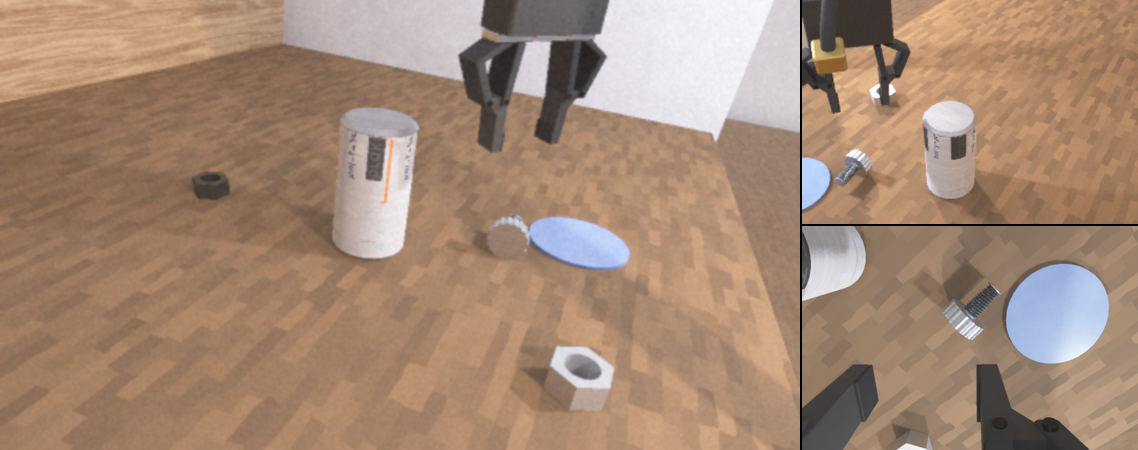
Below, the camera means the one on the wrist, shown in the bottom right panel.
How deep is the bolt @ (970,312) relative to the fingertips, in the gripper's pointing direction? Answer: The forward distance from the fingertips along the gripper's pointing direction to the bolt @ (970,312) is 3.6 inches.
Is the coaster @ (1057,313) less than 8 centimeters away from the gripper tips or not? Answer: No.
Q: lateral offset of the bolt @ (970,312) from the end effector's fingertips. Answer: With respect to the gripper tips, the lateral displacement of the bolt @ (970,312) is 0.8 inches to the right.
